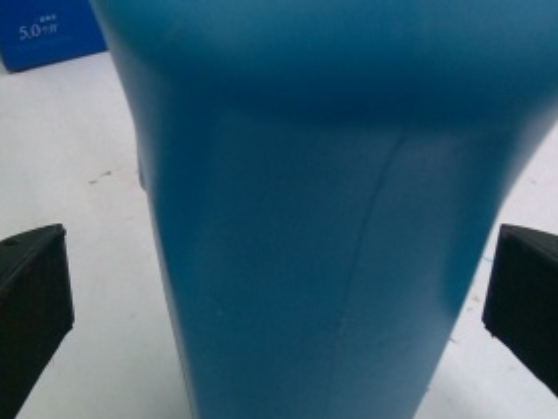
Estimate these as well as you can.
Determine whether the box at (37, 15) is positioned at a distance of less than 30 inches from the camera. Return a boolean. true
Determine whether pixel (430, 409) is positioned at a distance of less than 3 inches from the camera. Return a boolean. false
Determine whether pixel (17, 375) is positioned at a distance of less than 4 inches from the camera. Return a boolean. true
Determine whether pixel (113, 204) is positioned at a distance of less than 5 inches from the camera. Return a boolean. false
